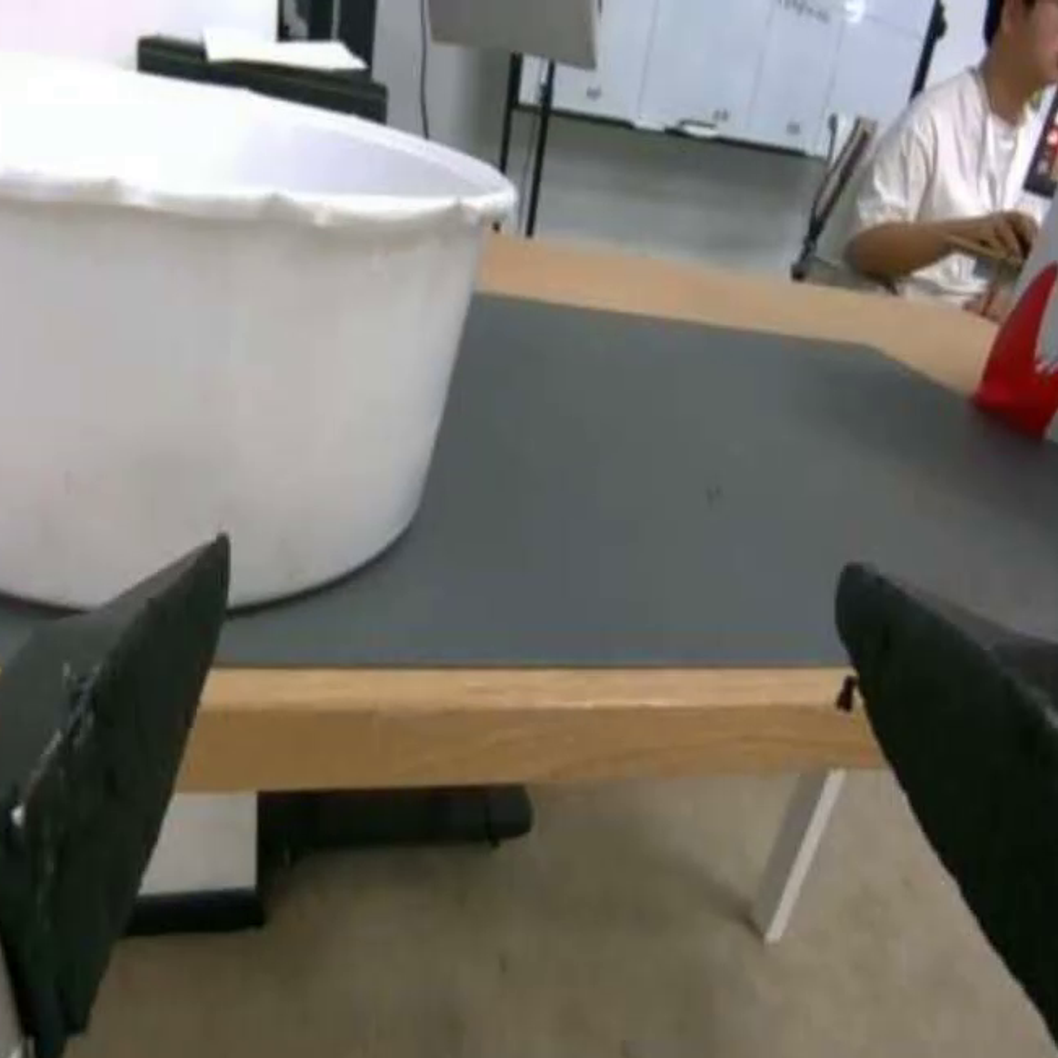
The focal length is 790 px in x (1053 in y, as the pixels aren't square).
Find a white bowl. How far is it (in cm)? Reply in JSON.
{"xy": [125, 314], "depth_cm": 19.8}
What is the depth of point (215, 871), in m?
1.151
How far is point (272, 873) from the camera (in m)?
1.237
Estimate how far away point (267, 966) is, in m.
1.120
